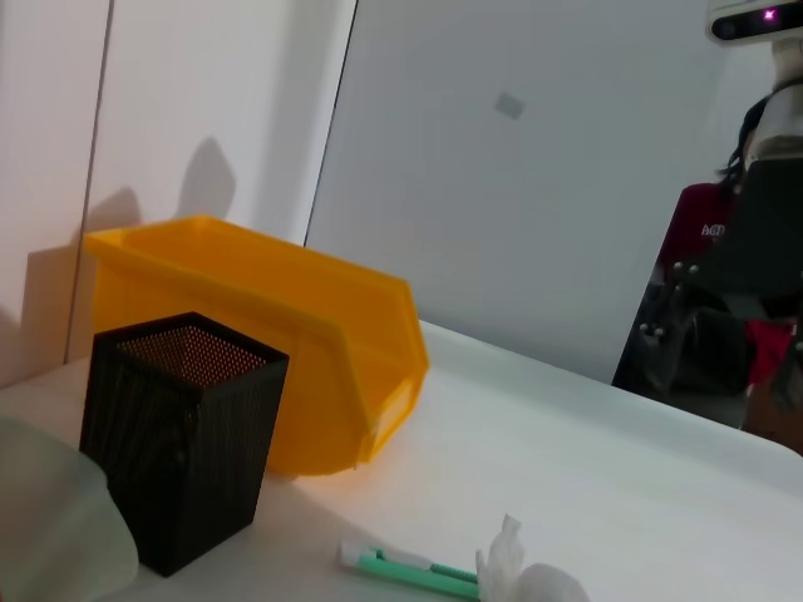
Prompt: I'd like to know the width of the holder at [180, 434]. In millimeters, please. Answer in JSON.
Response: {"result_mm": 99}

